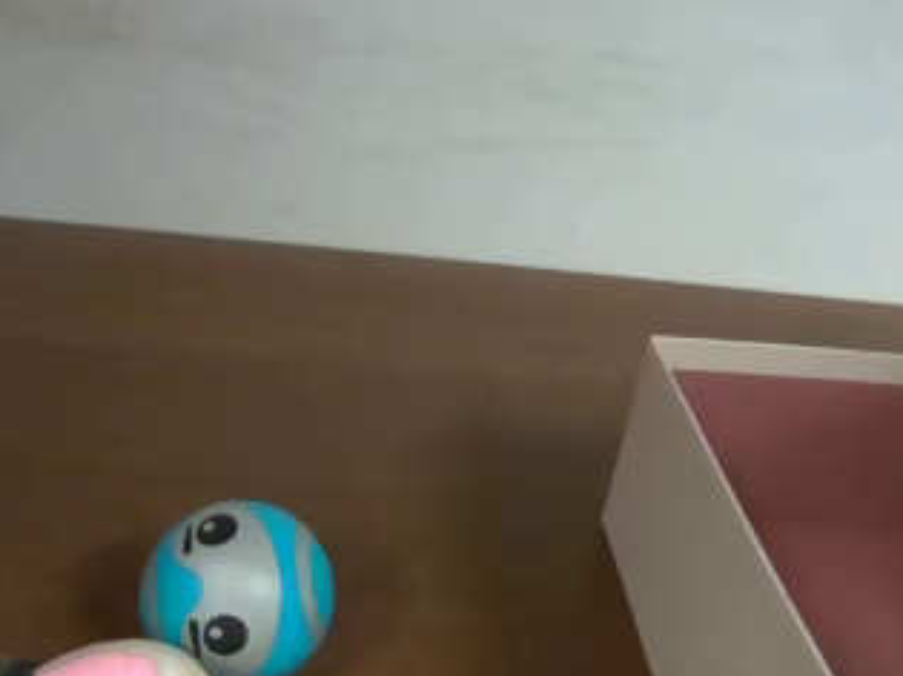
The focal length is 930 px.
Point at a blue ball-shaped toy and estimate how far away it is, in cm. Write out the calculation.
Position in the image: (236, 597)
Edge pixels: (165, 537), (318, 643)
Size in pixels = sqrt((318 - 165)**2 + (643 - 537)**2) = 186 px
True size ~ 5.6 cm
Distance from the camera = focal length * true size / size in pixels = 930 * 5.6 / 186 = 28.0 cm
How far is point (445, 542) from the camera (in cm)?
38.2
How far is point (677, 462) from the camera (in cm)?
33.5
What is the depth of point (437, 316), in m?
0.56
